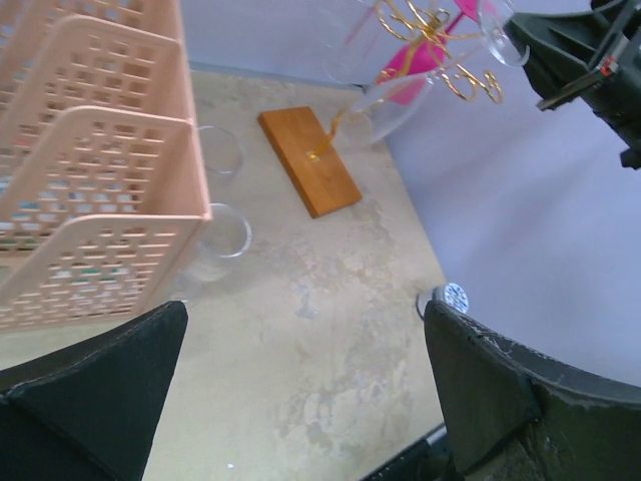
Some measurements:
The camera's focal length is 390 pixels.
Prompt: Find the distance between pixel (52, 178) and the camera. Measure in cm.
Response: 31 cm.

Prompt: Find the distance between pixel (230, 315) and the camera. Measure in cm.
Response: 54 cm.

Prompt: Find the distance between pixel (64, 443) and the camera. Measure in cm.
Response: 8 cm.

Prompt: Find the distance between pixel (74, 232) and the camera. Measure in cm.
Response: 24 cm.

